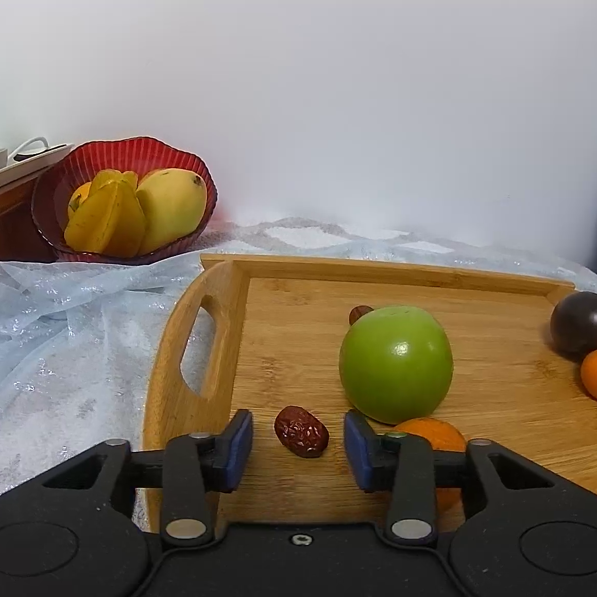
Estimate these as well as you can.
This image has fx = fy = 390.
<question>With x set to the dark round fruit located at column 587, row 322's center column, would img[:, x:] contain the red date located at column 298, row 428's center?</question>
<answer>no</answer>
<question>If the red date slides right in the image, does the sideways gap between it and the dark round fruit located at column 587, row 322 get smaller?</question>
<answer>yes</answer>
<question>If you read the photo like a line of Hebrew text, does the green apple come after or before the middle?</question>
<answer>before</answer>
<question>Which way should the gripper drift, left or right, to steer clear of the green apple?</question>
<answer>left</answer>
